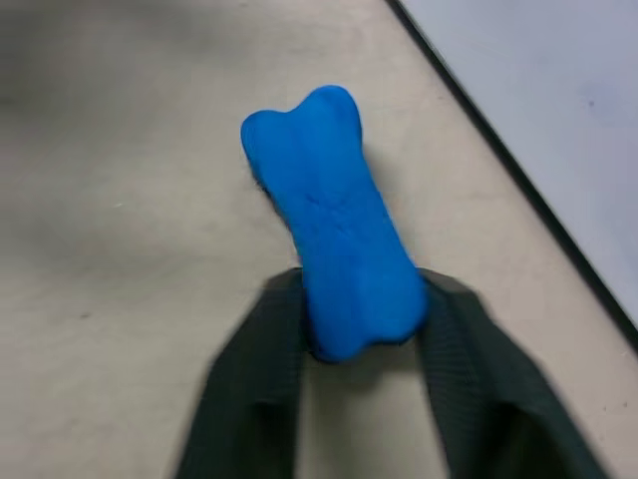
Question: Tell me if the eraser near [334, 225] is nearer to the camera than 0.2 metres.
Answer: Yep

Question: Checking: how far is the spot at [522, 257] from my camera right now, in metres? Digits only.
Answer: 0.125

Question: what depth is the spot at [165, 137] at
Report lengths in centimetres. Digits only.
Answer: 12.2

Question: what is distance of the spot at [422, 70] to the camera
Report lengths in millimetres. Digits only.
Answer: 152

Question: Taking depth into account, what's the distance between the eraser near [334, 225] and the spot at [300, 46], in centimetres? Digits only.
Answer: 8.7

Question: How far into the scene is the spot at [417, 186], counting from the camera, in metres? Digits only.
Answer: 0.132

